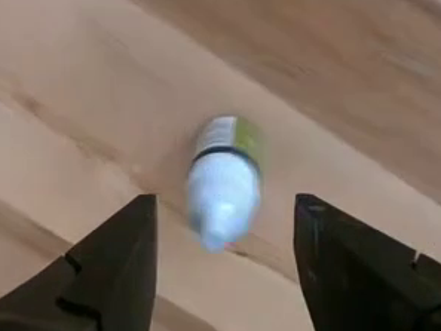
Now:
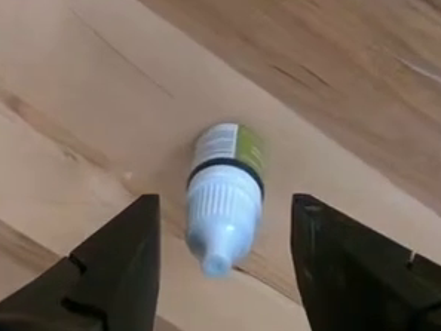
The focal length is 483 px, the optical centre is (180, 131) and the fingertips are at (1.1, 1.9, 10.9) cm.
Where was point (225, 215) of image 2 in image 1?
[223, 197]
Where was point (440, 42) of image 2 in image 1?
[421, 36]
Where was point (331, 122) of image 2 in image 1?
[323, 112]
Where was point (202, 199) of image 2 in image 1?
[202, 184]
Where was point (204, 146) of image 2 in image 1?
[204, 136]
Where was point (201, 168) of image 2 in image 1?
[200, 156]
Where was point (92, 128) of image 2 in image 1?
[103, 124]
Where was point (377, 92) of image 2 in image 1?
[365, 84]
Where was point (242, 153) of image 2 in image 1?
[239, 142]
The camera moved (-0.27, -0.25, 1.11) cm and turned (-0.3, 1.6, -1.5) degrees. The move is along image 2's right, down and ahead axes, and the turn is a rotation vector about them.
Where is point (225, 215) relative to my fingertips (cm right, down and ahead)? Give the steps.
In image 1: (223, 197)
Lens distortion: small
Without the rotation = (223, 197) rotated by (0.3, -1.6, 1.5) degrees = (208, 195)
Shift in y = 195 − 215 = -20 px
Pixels from centre = 195 − 131 = 64 px
Depth = (focal length × move down − pixels from centre × move ahead) / shift = (483 × (-0.25) − 64 × 1.11) / (-20) = (-120.75 − 71.04) / (-20) = -191.79 / (-20) = 9.6 cm
Right of the camera = (x − centre x) × depth / focal length = (225 − 180) × 9.6 / 483 = 0.9 cm
Down from the camera = (y − centre y) × depth / focal length = (215 − 131) × 9.6 / 483 = 1.7 cm
From the fingertips = (right, down, depth) − fingertips = (0.9, 1.7, 9.6) − (1.1, 1.9, 10.9) = (-0.2, -0.2, -1.3) cm
Is that point where the fingertips would close? yes
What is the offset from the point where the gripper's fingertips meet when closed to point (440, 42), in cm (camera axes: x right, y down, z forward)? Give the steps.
In image 1: (421, 36)
Lens distortion: small
Without the rotation = (421, 36) rotated by (0.3, -1.6, 1.5) degrees = (407, 41)
Shift in x = 407 − 440 = -33 px
Pixels from centre = 407 − 180 = 227 px
Depth = (focal length × move right − pixels from centre × move ahead) / shift = (483 × (-0.27) − 227 × 1.11) / (-33) = (-130.41 − 251.97) / (-33) = -382.38 / (-33) = 11.6 cm
Right of the camera = (x − centre x) × depth / focal length = (440 − 180) × 11.6 / 483 = 6.2 cm
Down from the camera = (y − centre y) × depth / focal length = (42 − 131) × 11.6 / 483 = -2.1 cm
From the fingertips = (right, down, depth) − fingertips = (6.2, -2.1, 11.6) − (1.1, 1.9, 10.9) = (5.1, -4.0, 0.7) cm
Is that point where the fingertips would close? no
